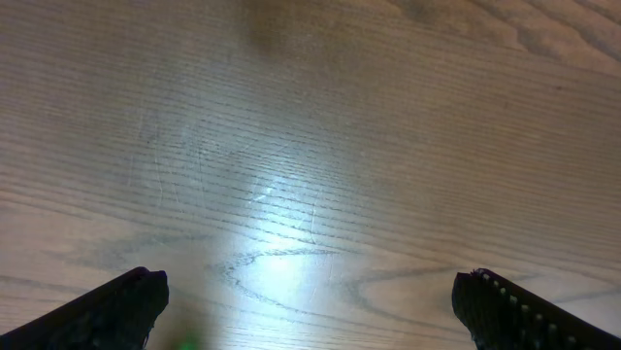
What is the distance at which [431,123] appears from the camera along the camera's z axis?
22.7 cm

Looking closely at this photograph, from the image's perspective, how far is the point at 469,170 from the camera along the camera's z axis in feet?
0.80

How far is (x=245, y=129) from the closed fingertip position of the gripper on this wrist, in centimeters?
14.5

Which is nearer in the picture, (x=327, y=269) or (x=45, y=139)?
(x=45, y=139)

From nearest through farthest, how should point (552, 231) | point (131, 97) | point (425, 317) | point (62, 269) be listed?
point (131, 97)
point (62, 269)
point (552, 231)
point (425, 317)

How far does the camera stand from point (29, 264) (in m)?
0.25

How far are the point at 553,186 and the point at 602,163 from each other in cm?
4.0

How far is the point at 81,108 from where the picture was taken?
202 millimetres

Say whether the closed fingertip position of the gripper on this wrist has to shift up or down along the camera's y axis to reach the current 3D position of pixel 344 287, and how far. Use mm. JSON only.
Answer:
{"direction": "down", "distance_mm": 67}

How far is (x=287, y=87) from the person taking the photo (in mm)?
208

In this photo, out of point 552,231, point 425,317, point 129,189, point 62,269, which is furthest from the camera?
point 425,317

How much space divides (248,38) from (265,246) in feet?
0.51

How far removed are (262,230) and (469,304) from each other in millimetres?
180

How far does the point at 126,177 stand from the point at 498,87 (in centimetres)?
27.1

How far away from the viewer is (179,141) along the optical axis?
8.52 inches

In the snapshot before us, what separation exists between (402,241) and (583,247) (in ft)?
0.58

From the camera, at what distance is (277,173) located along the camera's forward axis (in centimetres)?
23.3

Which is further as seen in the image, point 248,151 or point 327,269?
point 327,269

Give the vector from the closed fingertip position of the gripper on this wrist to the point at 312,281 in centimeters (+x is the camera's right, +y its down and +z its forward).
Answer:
(0.1, 6.0, 18.3)

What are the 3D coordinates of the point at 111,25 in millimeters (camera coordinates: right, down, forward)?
(-119, -88, 184)

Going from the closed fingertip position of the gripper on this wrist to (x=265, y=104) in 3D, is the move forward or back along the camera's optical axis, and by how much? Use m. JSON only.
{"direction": "forward", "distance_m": 0.116}

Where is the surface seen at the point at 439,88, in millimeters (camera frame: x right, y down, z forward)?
(87, -60, 217)

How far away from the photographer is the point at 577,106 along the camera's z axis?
231 mm

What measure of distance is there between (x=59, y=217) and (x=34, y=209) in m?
0.02

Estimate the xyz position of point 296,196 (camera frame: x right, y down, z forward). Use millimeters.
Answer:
(-12, 16, 242)

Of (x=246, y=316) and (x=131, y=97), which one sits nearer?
(x=131, y=97)

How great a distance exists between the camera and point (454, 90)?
21.8 centimetres
